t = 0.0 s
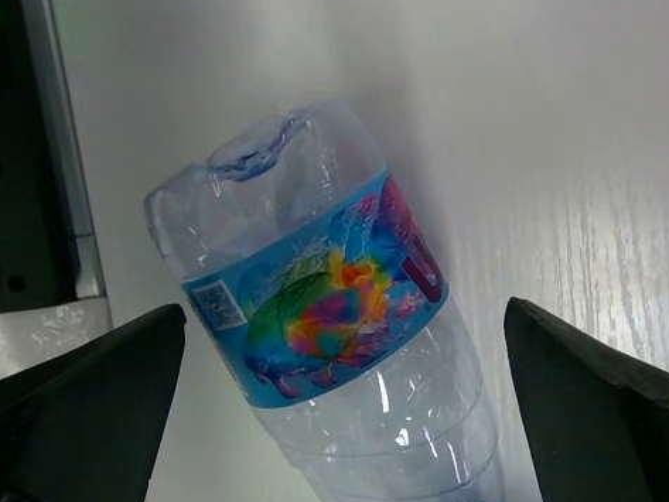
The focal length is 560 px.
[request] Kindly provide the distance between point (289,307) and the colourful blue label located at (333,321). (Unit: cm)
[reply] 1.1 cm
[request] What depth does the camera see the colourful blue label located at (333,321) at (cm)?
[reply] 13.0 cm
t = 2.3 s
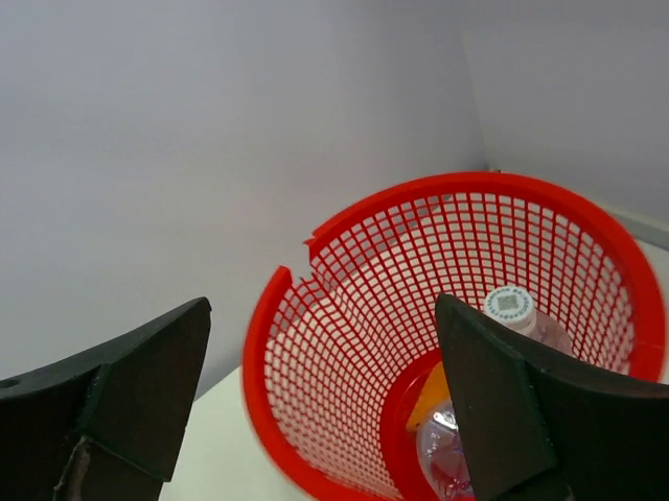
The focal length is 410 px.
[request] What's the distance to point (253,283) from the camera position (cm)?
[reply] 56.1 cm
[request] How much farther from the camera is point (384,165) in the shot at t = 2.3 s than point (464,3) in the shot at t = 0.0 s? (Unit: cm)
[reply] 41.4 cm
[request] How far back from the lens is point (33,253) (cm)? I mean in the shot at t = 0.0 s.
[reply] 19.5 cm
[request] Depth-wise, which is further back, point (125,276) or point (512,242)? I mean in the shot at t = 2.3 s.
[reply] point (125,276)
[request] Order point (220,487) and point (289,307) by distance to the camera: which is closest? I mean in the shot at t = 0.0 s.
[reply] point (289,307)
